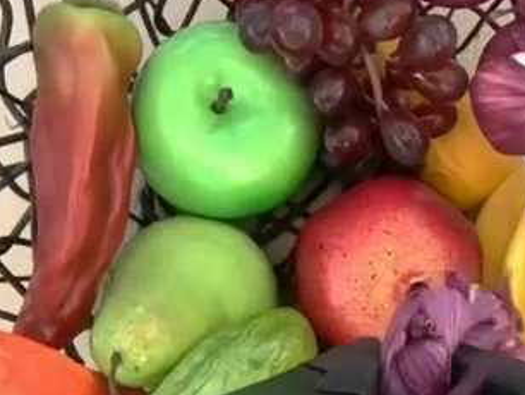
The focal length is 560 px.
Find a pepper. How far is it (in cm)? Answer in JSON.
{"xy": [88, 45], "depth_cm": 18.3}
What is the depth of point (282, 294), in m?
0.24
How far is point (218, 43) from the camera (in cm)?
20.6
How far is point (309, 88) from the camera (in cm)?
20.7
